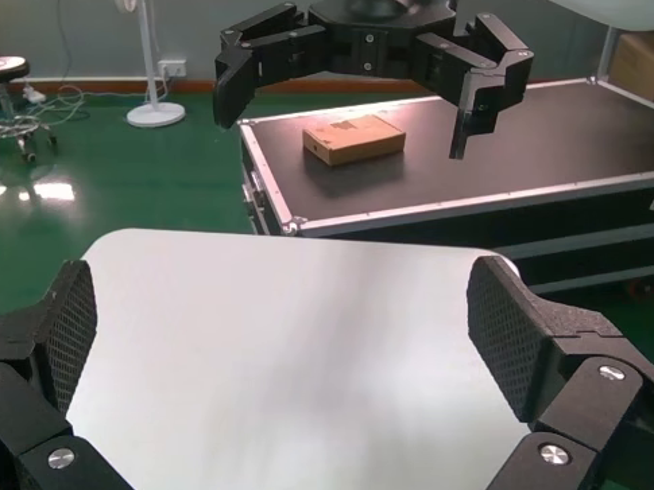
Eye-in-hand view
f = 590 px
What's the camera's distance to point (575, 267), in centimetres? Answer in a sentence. The z-distance from the camera to point (575, 267) is 167 centimetres.
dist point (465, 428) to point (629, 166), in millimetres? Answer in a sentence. Going straight from point (465, 428) to point (629, 166) covers 1309 millimetres.
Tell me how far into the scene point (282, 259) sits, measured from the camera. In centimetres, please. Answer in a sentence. In camera coordinates, point (282, 259) has a depth of 81 centimetres.
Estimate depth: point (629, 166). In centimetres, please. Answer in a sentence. The depth of point (629, 166) is 166 centimetres.
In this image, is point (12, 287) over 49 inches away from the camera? yep
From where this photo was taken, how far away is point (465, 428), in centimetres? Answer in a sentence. The camera sees point (465, 428) at a depth of 59 centimetres.
